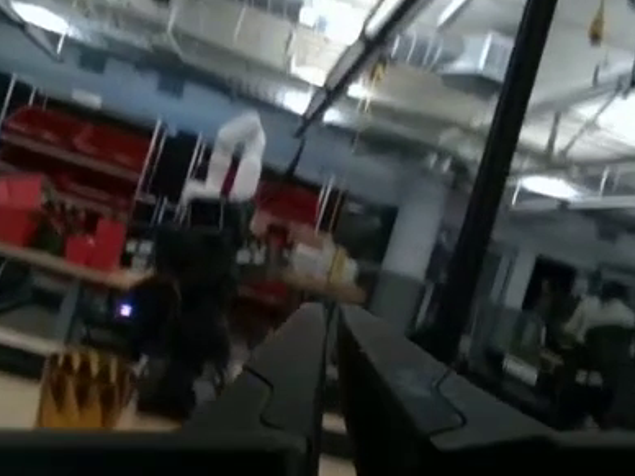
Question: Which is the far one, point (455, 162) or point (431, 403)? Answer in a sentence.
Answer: I'd go with point (455, 162).

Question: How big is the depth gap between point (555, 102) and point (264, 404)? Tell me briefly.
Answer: Around 3.51m deeper.

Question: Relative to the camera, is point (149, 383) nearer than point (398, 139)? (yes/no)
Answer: Yes

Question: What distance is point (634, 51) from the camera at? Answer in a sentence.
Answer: It's about 3.08m away.

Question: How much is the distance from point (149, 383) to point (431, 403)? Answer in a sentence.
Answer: The distance is about 0.73m.

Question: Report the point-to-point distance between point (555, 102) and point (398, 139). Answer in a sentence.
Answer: The distance is about 1.21m.

